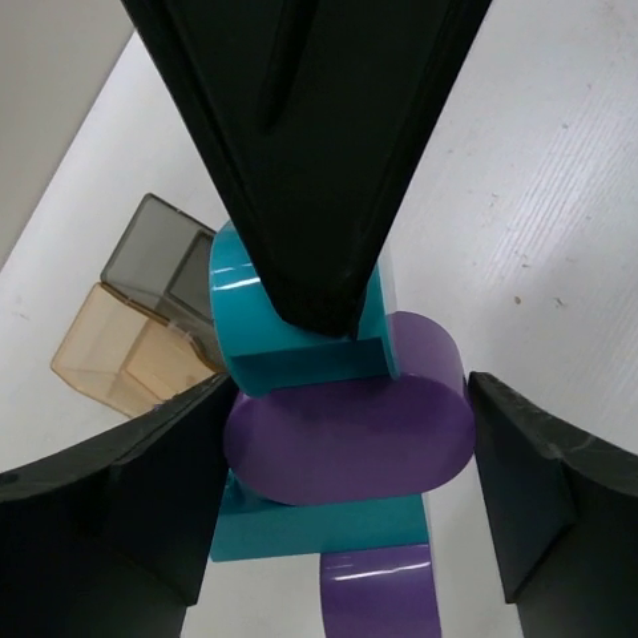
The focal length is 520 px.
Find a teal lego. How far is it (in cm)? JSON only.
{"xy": [290, 339], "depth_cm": 10.3}
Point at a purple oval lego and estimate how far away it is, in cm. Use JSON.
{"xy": [347, 428], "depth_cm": 12.2}
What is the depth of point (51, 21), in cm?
47.5
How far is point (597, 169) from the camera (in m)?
0.35
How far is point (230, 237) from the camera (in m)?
0.11
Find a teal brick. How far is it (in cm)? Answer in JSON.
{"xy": [320, 525], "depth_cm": 14.1}
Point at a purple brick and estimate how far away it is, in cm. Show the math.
Location: (374, 590)
Edge pixels: (320, 601), (434, 590)
Size in pixels = √((434 − 320)² + (601 − 590)²) = 115 px
Actual size ≈ 3.1 cm
Depth = focal length × actual size ÷ size in pixels = 520 × 3.1 ÷ 115 = 14.0 cm
